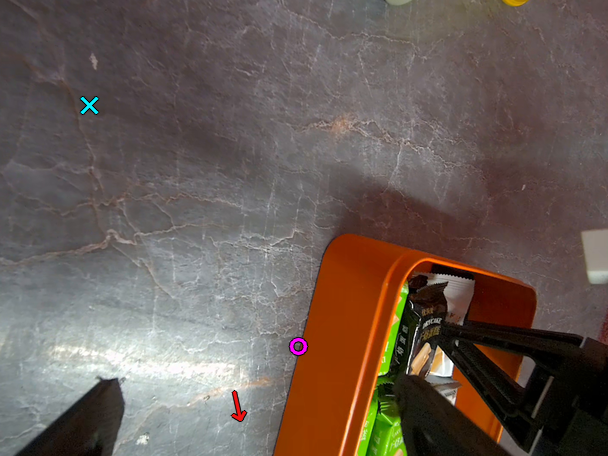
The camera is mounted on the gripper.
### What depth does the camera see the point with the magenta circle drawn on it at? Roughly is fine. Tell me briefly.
8 inches, roughly.

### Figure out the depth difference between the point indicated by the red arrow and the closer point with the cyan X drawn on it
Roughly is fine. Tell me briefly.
By about 3 inches.

